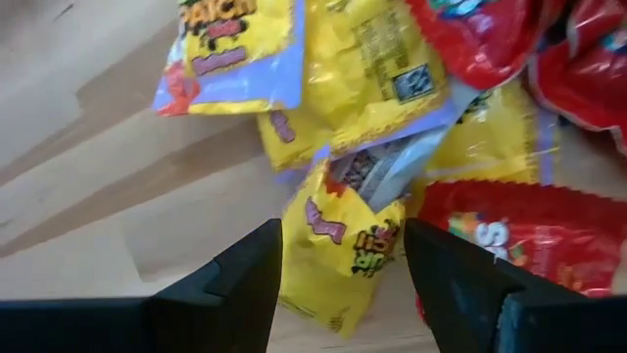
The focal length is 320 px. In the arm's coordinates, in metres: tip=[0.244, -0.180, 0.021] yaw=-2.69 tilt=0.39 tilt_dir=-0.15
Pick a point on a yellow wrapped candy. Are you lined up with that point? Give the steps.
Yellow wrapped candy: pixel (349, 244)
Going straight down, the gripper lands at: (349, 231)
Offset right in the image ≈ 0.000 m
Offset up in the image ≈ -0.004 m
Image right, in the arm's axes = (cos(yaw), sin(yaw)) = (cos(-2.69), sin(-2.69)) = (-0.900, -0.436)
Image up, in the arm's axes = (-sin(yaw), cos(yaw)) = (0.436, -0.900)
Move = offset right · image right + offset up · image up = 0.000 · (-0.900, -0.436) + (-0.004) · (0.436, -0.900) = (-0.002, 0.004) m
New position = tip + move = (0.244, -0.180) + (-0.002, 0.004) = (0.242, -0.176) m
Length of the move = √((-0.002)² + 0.004²) = 0.004 m
Lined up (within 0.02 m)? 0.004 < 0.02, so yes
